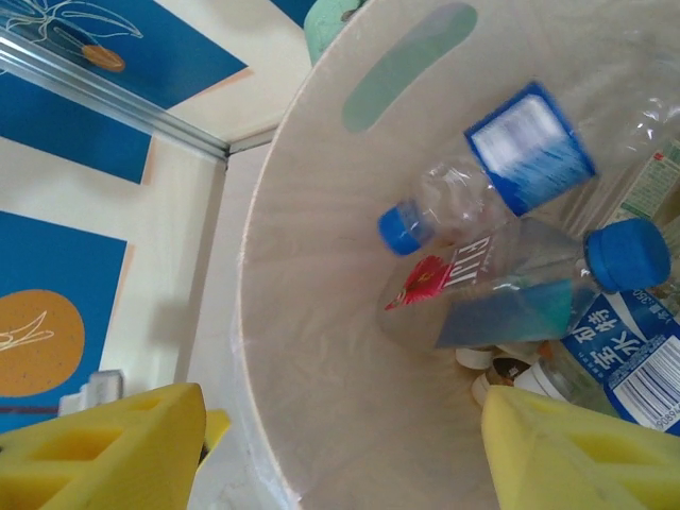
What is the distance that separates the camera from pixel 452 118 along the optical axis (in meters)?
0.26

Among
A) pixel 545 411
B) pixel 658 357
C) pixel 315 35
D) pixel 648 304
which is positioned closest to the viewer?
pixel 545 411

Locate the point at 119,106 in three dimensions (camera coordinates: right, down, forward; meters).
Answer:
(-0.382, -0.259, 0.724)

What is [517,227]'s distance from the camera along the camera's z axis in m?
0.22

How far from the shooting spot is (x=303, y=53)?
0.56 m

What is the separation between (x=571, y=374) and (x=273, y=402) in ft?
0.51

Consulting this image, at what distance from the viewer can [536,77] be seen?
0.786ft

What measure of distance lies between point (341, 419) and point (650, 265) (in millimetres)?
158

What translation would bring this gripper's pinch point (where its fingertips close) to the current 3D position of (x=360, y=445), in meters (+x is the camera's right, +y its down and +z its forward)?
(0.010, 0.061, 0.113)

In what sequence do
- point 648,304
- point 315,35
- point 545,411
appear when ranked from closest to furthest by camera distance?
point 545,411 → point 648,304 → point 315,35

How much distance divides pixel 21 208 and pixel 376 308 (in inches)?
24.52

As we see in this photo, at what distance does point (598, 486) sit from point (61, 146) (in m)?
0.81

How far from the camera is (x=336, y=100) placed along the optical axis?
8.97 inches

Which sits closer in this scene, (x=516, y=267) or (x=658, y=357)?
(x=658, y=357)

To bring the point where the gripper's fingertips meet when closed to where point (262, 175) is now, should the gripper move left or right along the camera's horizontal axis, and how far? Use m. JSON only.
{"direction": "left", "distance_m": 0.041}

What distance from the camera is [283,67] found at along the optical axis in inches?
23.55

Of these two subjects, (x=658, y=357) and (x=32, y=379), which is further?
(x=32, y=379)

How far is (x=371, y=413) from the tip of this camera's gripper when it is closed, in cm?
15.3

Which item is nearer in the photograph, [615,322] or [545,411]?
[545,411]

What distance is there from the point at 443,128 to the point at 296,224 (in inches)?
4.56

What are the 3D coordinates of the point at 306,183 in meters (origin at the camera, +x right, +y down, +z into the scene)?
(-0.018, -0.041, 0.239)

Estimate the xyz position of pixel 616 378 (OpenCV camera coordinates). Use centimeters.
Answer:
(11.9, 5.3, 17.7)

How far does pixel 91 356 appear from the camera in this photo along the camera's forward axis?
0.70 metres

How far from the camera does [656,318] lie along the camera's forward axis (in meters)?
0.19

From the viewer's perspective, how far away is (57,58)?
63.9 cm

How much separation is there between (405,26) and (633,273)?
0.16 metres

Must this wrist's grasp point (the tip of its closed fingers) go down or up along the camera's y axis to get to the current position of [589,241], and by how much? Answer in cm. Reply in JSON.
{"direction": "up", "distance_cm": 4.0}
